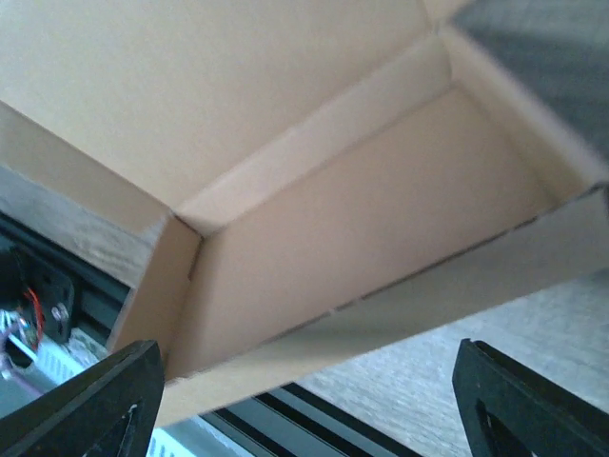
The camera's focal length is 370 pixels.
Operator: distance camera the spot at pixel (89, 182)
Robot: around 8.5 in
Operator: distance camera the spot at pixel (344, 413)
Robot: around 9.0 in
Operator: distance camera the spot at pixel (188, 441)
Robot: around 11.4 in
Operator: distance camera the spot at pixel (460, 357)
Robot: around 3.7 in
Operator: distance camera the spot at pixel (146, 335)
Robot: around 8.1 in
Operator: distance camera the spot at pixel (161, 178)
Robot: around 9.0 in
